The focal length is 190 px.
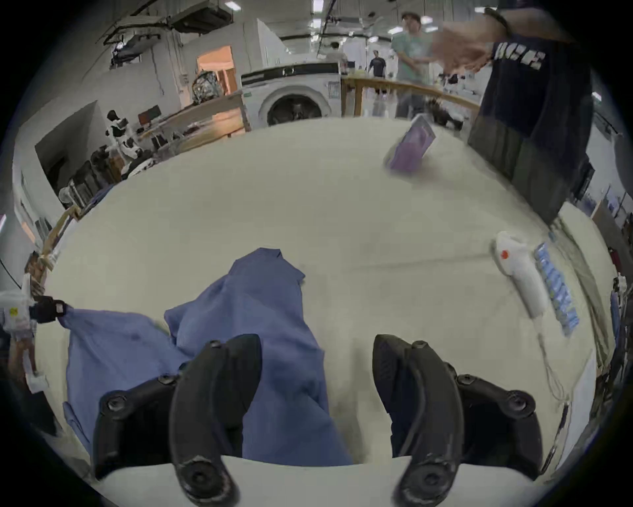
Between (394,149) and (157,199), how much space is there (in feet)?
2.046

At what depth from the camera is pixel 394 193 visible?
277 millimetres

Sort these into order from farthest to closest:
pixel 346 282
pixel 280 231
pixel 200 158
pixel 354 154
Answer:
pixel 200 158 → pixel 354 154 → pixel 280 231 → pixel 346 282

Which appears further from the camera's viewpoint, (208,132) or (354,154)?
(208,132)

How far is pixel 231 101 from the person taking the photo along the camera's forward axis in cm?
90.5

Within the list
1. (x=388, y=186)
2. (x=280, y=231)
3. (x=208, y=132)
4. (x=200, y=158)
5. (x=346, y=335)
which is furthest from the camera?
(x=208, y=132)

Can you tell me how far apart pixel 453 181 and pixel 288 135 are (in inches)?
18.15

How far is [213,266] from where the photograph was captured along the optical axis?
221 millimetres

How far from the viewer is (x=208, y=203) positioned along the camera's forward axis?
0.310 metres

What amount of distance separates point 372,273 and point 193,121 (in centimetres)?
156.8

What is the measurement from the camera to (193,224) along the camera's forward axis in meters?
0.278

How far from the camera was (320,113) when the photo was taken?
0.960 meters

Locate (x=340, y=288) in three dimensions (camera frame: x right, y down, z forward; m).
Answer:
(0.025, 0.036, 0.190)

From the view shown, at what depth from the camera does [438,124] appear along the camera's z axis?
2.437m

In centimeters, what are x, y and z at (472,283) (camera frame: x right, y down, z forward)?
(18.8, 3.5, 17.2)

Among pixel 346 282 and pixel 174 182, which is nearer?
pixel 346 282

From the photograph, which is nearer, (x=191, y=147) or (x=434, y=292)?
(x=434, y=292)

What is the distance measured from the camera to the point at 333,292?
18.7cm

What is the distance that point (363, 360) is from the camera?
0.145 m

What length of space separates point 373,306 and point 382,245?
79 mm

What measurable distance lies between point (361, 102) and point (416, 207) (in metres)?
1.122

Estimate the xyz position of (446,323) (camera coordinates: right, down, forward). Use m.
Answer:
(0.131, 0.071, 0.151)

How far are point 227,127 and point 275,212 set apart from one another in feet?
5.001
